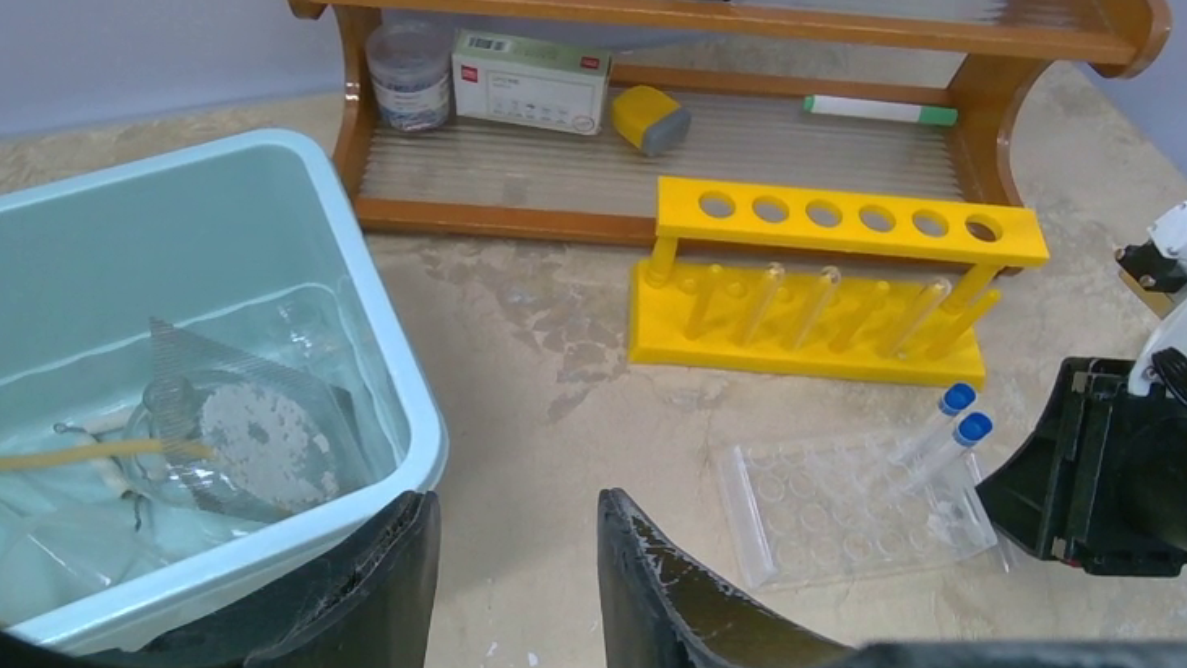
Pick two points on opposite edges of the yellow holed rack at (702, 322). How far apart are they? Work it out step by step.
Physical span ≈ 11.4 cm
Edges: (831, 375), (846, 192)
Span in the image = √((846 − 831)² + (375 − 192)²) = 184 px
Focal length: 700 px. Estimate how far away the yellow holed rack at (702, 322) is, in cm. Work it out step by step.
Depth = focal length × physical span ÷ span in the image = 700 × 11.4 ÷ 184 = 43.4 cm
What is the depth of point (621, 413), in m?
0.440
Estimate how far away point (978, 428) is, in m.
0.350
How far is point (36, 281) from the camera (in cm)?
34.4
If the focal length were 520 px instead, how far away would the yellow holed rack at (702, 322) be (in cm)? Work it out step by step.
Depth = focal length × physical span ÷ span in the image = 520 × 11.4 ÷ 184 = 32.2 cm
